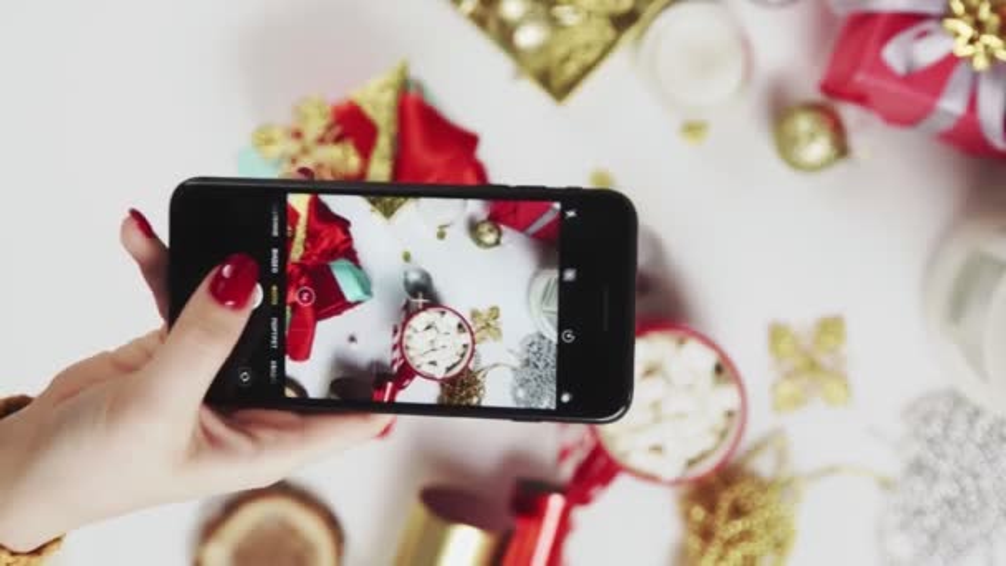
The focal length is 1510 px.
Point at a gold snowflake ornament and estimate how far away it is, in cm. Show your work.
Pixel: (310, 143)
Edge pixels: (257, 129), (361, 159)
Apparent span = √((361 - 257)² + (159 - 129)²) = 108 px
True span ≈ 5.8 cm
Depth = focal length · true span / apparent span = 1510 · 5.8 / 108 = 81.1 cm
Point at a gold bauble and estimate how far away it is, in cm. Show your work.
Pixel: (811, 136)
Edge pixels: (776, 124), (847, 149)
Apparent span = √((847 - 776)² + (149 - 124)²) = 75 px
True span ≈ 4.1 cm
Depth = focal length · true span / apparent span = 1510 · 4.1 / 75 = 82.5 cm
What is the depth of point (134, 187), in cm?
84.7
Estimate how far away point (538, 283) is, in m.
0.73
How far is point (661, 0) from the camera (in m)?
0.82
